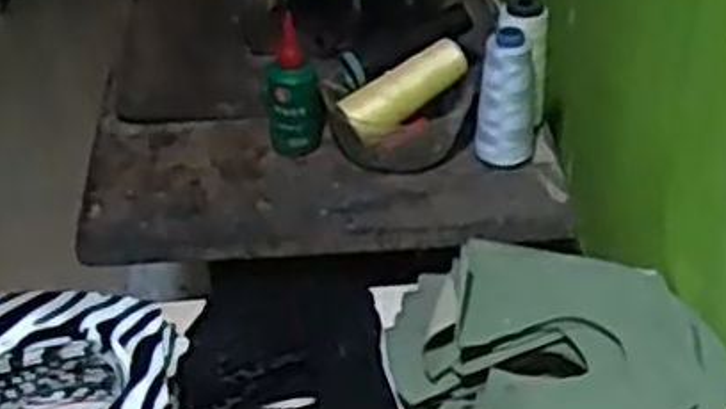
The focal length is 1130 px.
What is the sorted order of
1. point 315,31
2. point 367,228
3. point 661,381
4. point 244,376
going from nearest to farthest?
point 661,381 → point 244,376 → point 367,228 → point 315,31

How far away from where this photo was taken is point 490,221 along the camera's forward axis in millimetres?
877

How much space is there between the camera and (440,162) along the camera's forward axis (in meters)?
0.92

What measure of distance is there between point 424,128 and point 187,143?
21.1cm

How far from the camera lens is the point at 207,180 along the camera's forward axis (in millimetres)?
929

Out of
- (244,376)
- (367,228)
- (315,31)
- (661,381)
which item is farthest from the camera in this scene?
(315,31)

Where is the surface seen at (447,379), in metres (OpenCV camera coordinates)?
(0.051, 0.106, 0.680)

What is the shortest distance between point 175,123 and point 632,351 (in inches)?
18.59

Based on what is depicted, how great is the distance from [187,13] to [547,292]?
54.6cm

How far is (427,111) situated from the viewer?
92.3 cm

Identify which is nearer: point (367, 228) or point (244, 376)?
point (244, 376)

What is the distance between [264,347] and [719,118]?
314 mm

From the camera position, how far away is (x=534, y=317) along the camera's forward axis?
2.216 ft

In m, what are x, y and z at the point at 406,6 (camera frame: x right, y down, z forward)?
(0.039, -0.179, 1.023)

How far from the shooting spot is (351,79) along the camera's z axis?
0.92m

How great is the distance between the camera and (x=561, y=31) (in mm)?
1008

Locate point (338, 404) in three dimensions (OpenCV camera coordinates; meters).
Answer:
(-0.015, 0.123, 0.693)

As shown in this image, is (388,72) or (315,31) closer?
(388,72)

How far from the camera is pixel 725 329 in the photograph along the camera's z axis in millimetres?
704

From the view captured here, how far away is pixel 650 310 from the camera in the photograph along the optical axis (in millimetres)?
680

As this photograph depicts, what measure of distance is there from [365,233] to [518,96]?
0.527 ft

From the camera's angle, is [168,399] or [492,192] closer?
[168,399]

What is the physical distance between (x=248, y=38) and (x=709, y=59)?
1.702 ft
